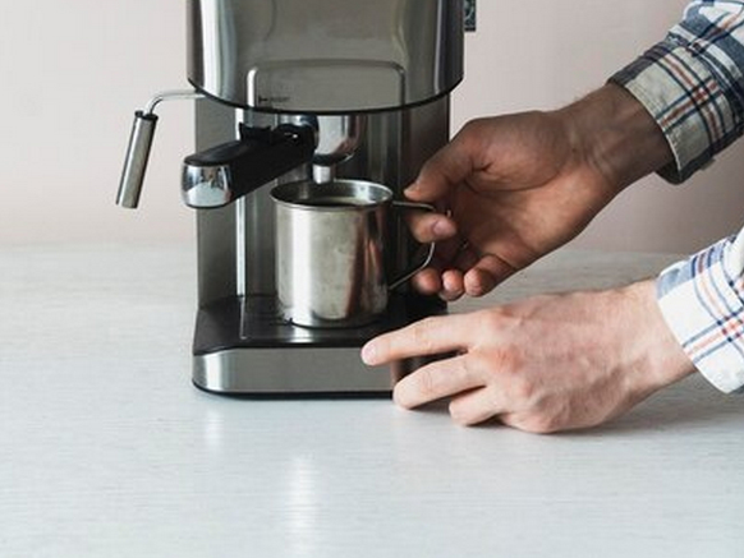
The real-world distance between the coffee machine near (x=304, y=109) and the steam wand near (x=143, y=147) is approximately 0.13 m.
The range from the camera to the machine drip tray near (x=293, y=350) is 1.70 m.
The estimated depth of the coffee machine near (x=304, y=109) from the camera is 1.65 m.
